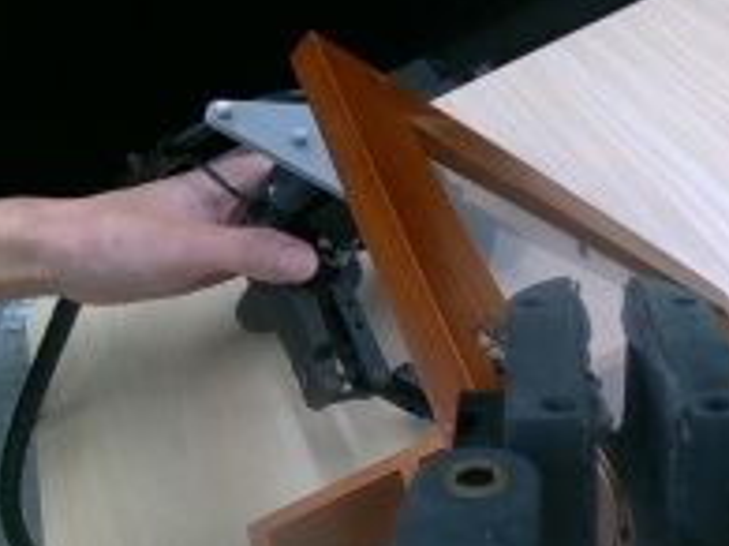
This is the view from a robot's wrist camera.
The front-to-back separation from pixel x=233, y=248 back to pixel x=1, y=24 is 29.8 inches.
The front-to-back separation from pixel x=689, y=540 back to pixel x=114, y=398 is 15.3 inches.
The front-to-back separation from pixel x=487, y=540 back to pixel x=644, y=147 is 15.4 inches.
